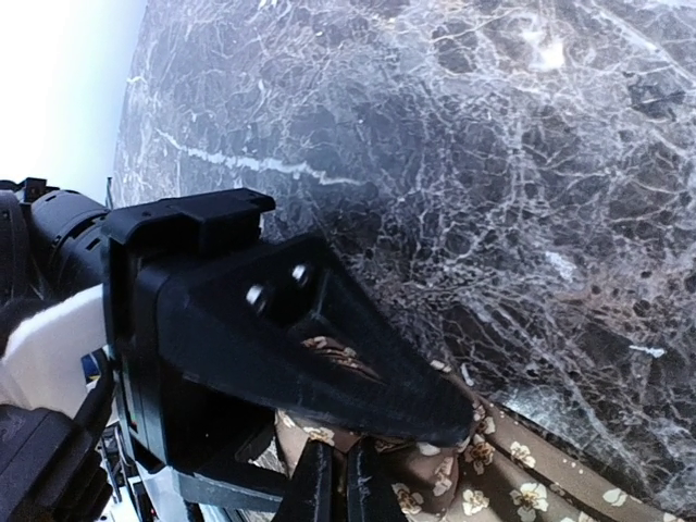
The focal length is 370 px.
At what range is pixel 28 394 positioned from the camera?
0.068 m

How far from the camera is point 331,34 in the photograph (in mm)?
129

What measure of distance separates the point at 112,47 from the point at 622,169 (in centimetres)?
65.7

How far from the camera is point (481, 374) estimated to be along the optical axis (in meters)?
0.094

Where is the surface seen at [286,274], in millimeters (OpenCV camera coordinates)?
(-15, 4, 105)

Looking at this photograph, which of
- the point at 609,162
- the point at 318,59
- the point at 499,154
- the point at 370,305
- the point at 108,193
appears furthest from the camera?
the point at 108,193

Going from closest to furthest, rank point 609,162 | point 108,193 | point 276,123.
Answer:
point 609,162 < point 276,123 < point 108,193

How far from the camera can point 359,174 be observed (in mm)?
124

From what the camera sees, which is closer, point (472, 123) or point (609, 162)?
point (609, 162)

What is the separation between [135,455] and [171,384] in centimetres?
5.1

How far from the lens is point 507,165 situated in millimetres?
85

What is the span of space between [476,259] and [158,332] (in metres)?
0.082

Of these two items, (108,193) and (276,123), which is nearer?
(276,123)

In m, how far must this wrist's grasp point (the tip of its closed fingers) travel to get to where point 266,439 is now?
0.045

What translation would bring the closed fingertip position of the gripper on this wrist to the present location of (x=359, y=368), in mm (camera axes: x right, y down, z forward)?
(6, -21, 10)

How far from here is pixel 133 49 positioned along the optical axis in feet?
1.519

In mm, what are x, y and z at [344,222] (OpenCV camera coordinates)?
(2, -14, 130)

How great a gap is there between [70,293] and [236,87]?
0.457 feet

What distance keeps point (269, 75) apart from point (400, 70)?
8.2 centimetres

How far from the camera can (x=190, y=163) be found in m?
0.242

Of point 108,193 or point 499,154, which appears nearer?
point 499,154

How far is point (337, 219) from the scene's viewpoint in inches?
5.25

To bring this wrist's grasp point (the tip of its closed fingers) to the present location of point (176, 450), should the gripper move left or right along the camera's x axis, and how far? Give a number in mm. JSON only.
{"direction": "left", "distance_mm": 52}

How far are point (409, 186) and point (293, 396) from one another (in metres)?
0.068

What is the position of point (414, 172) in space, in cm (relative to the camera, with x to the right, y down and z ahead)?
(2.3, -2.6, 10.7)

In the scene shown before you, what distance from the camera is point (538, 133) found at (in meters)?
0.078

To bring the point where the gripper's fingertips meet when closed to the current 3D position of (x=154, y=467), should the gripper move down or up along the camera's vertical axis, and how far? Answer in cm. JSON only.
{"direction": "down", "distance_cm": 2.4}
